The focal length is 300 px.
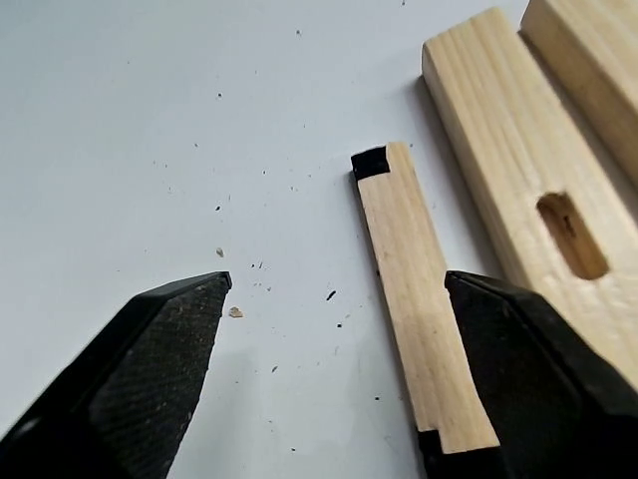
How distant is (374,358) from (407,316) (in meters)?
0.021

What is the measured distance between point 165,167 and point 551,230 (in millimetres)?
197

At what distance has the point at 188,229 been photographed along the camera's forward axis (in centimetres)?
16.3

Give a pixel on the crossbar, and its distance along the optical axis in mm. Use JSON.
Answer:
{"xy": [409, 299], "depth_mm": 120}

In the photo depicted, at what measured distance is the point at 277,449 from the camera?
0.117 metres

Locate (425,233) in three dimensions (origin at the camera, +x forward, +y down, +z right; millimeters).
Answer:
(123, -11, 39)

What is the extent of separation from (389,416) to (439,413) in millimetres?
18

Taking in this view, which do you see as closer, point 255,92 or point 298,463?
point 298,463

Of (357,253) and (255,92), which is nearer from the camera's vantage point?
(357,253)

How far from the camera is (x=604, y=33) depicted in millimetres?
117

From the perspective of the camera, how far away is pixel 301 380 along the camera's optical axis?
0.123 meters

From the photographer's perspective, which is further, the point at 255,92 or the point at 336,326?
the point at 255,92

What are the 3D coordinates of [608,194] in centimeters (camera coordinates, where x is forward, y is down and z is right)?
(9.9, -2.2, 9.2)

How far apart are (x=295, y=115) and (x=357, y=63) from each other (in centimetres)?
4.6

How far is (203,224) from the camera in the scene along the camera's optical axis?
16.2 cm

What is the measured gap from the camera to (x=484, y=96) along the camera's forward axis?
12.3 centimetres

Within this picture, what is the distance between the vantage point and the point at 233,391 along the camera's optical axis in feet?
0.422

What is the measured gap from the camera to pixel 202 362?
8.3 cm
